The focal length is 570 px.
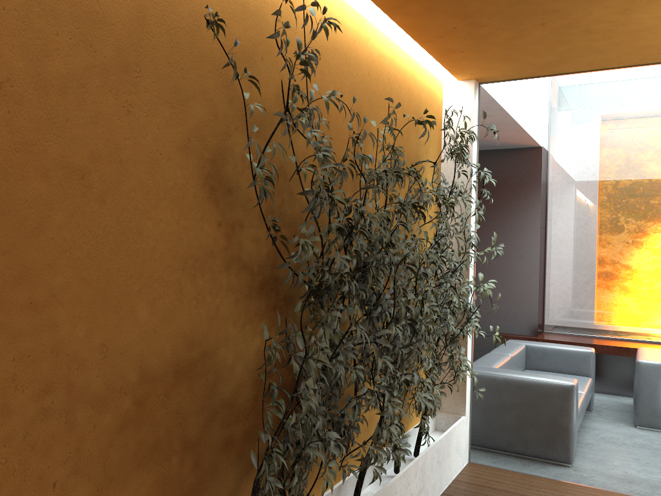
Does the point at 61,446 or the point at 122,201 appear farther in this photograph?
the point at 122,201

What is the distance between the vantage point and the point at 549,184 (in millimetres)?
7599

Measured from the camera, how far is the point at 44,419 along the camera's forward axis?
62.1 inches

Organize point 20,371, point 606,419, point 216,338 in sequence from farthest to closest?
point 606,419, point 216,338, point 20,371

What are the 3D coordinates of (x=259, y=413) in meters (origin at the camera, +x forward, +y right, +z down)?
(2.46, -0.31, 0.71)

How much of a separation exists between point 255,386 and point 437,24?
7.55ft

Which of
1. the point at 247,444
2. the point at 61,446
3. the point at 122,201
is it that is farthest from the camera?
the point at 247,444

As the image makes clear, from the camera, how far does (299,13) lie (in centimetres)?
267

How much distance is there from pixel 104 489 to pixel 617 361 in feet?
21.3

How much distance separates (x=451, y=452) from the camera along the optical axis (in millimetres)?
4113

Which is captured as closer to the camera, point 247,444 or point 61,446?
point 61,446

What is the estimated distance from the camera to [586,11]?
123 inches

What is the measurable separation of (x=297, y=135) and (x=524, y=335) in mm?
5553

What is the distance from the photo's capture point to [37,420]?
5.12 feet

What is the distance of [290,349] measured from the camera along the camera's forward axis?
2.15 metres

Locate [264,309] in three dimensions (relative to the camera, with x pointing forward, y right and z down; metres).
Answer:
(2.48, -0.28, 0.27)

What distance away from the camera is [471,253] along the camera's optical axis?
4.12 m

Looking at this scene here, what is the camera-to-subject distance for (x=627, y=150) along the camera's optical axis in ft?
23.5

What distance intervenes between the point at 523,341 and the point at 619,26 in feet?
12.9

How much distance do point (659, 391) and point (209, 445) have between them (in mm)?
4876

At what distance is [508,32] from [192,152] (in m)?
2.30

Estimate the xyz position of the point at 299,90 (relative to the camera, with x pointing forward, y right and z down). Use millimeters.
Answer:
(2238, -122, -614)

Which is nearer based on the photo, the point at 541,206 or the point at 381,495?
the point at 381,495
